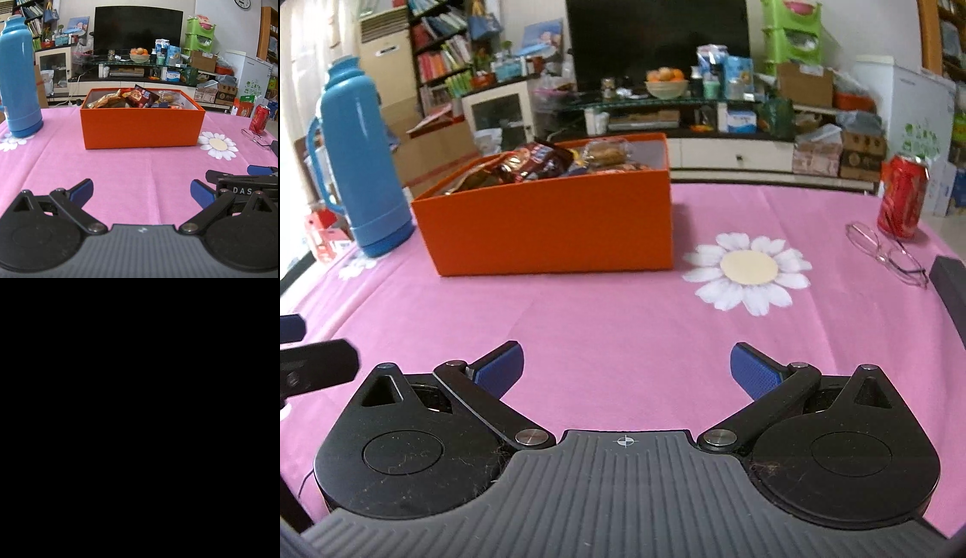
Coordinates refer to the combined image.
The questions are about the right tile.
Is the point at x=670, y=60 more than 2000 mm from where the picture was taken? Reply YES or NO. NO
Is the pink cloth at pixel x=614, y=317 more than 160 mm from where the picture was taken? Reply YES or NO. YES
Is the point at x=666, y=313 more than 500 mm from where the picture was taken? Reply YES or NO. NO
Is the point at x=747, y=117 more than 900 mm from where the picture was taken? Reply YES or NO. YES
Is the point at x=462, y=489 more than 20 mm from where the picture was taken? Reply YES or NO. YES
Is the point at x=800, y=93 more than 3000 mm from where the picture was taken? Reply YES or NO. NO
